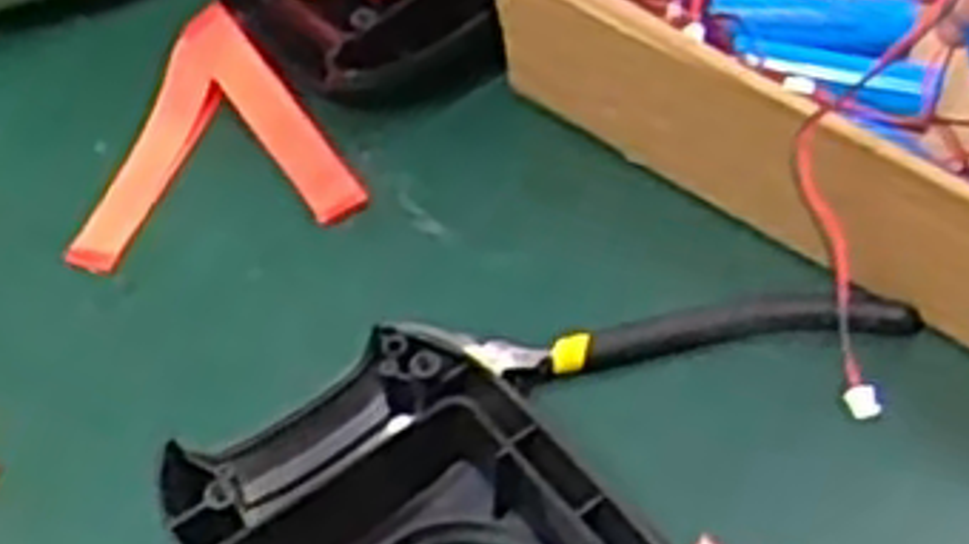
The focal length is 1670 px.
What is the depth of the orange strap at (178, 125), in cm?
53.6
